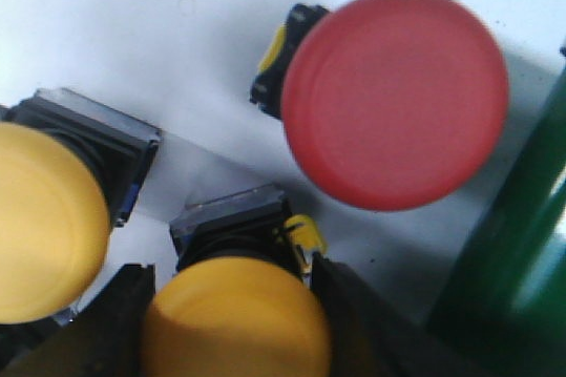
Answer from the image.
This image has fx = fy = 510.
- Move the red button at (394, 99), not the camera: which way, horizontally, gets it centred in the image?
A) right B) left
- B
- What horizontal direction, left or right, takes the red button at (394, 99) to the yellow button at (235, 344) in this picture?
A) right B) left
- B
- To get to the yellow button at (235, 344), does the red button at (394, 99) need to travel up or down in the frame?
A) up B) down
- B
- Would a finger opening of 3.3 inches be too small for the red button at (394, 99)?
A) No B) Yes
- A
